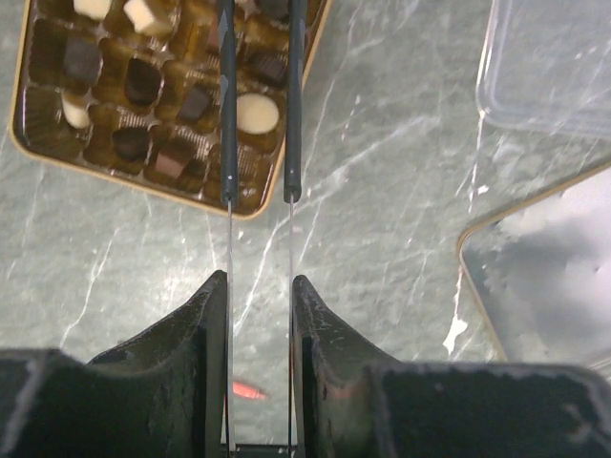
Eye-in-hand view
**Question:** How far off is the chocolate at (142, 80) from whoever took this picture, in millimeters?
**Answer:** 275 millimeters

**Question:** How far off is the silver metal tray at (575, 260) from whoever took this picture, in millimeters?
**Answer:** 356 millimeters

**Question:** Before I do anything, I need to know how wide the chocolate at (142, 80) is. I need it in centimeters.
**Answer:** 2.3 centimeters

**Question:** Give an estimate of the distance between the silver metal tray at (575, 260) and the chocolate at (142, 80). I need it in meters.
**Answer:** 0.380 meters

